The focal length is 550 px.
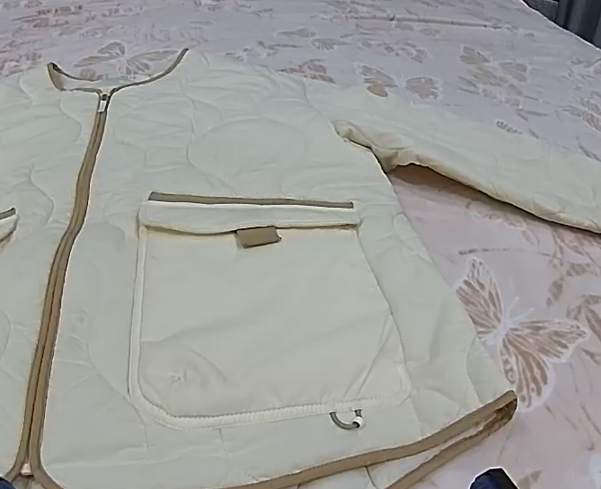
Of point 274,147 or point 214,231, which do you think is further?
point 274,147

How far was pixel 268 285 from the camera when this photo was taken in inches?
13.76

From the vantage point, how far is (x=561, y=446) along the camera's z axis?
30.0 cm

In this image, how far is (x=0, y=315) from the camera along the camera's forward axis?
314 mm

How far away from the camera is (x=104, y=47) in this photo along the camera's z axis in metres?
0.795

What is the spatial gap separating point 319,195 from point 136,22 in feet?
2.147

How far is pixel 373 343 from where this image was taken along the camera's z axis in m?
0.321

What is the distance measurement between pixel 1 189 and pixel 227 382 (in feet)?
0.960

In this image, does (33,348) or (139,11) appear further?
(139,11)

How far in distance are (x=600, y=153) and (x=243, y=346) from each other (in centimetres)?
59.5

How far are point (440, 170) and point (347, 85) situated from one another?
0.253 m

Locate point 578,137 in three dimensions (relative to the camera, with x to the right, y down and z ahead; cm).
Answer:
(38.6, -15.9, 69.7)

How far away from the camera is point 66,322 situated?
0.316 meters

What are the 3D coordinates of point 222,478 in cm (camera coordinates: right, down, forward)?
(-3.6, 11.1, 24.8)

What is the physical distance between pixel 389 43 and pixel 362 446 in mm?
780

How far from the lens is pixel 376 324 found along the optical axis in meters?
0.333

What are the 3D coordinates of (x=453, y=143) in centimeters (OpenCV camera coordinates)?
(15.8, -10.7, 56.0)

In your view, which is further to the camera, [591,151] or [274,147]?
[591,151]

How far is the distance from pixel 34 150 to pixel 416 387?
0.412 m

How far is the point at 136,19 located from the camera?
36.44 inches

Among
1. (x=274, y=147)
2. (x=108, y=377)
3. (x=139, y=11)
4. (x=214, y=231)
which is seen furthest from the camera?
(x=139, y=11)

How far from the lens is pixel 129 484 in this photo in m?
0.238

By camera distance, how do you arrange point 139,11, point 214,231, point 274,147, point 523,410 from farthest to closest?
1. point 139,11
2. point 274,147
3. point 214,231
4. point 523,410
